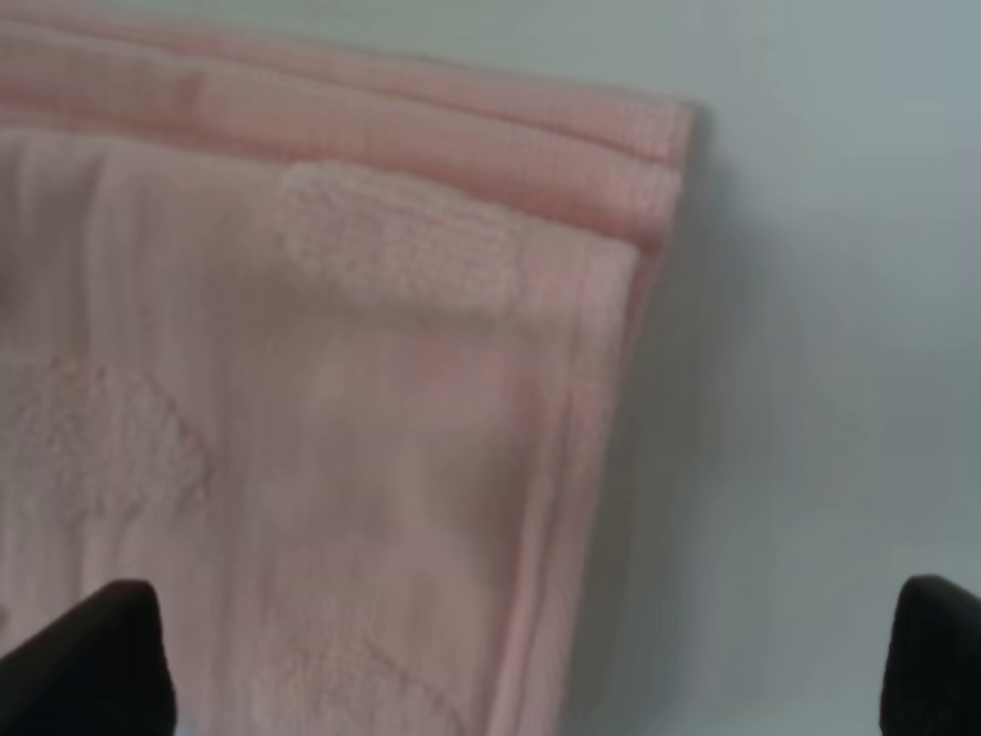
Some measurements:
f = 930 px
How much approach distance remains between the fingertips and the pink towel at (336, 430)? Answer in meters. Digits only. 0.041
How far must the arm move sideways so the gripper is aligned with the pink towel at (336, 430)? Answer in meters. left by 0.027
